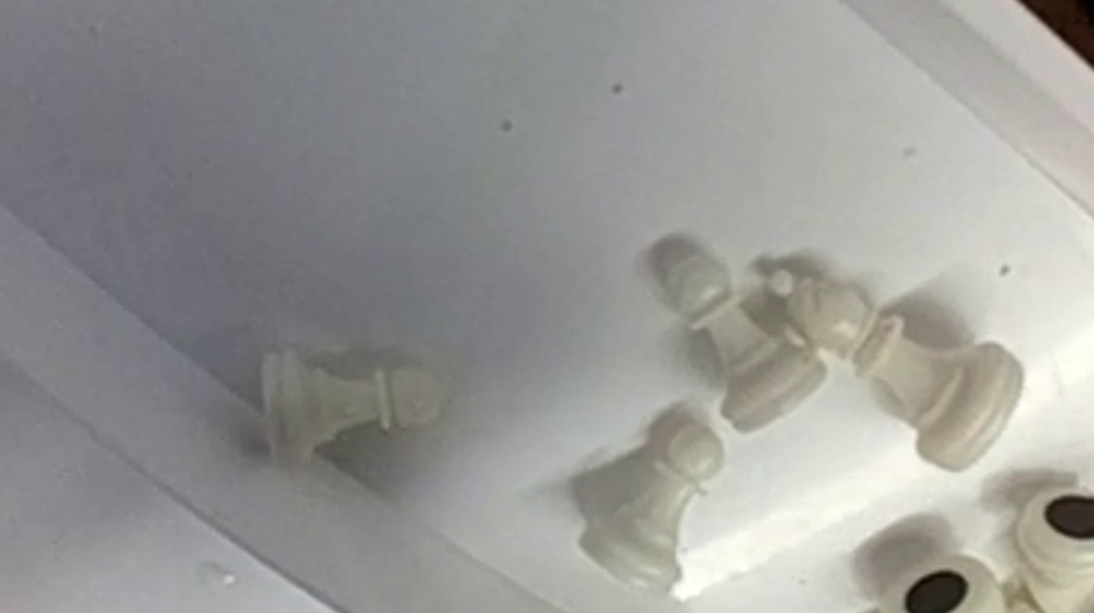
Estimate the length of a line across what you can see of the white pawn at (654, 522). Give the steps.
True size ≈ 2.5 cm
Edges: (616, 577), (717, 436)
Size in pixels = √((717 − 616)² + (577 − 436)²) = 173 px
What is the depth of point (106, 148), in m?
0.13
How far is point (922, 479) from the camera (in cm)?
14.8
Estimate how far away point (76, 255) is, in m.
0.13
